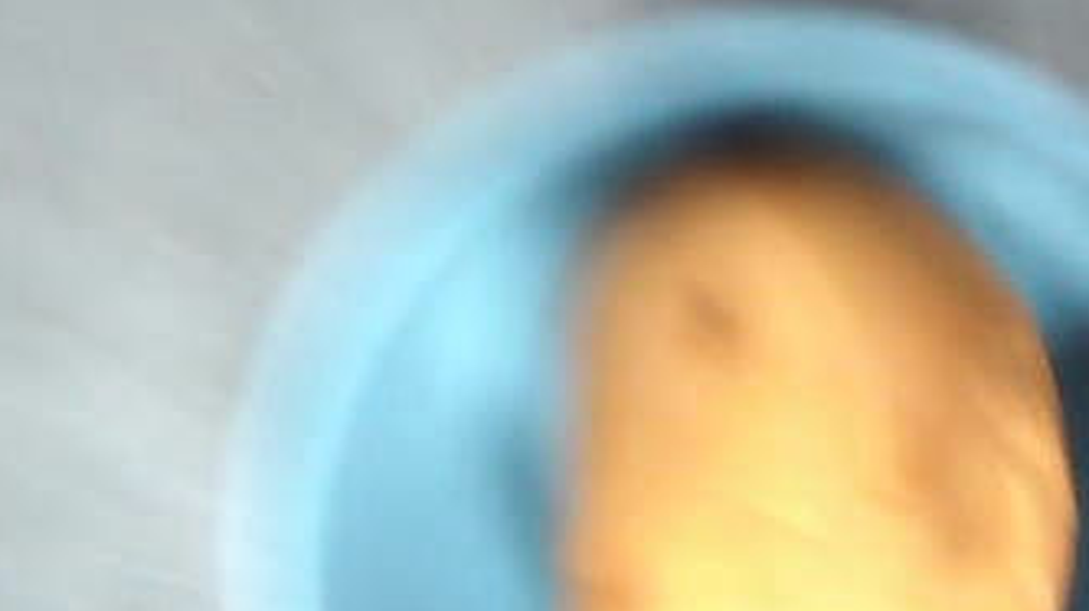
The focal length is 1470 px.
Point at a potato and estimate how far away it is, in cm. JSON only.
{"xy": [822, 478], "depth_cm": 15.5}
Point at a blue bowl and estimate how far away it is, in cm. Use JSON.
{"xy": [400, 436], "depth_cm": 18.9}
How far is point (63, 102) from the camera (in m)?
0.228
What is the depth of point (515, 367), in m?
0.200
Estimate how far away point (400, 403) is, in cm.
18.7
